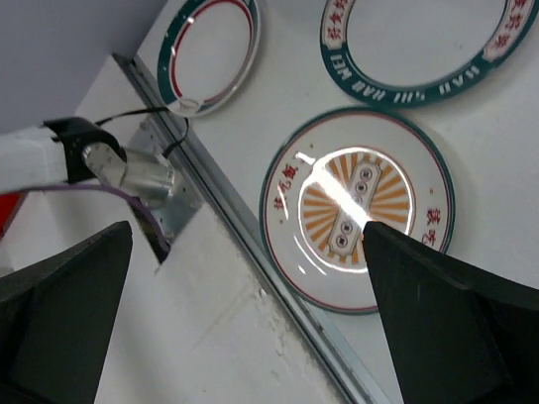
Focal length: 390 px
1. Moving the orange-centred plate at (356, 205) which way, left or right, would make it less off-centre in the picture?
Left
2. Which side border of the image, left or right, has more space between it and the teal-lettered plate at (434, 12)?
Left
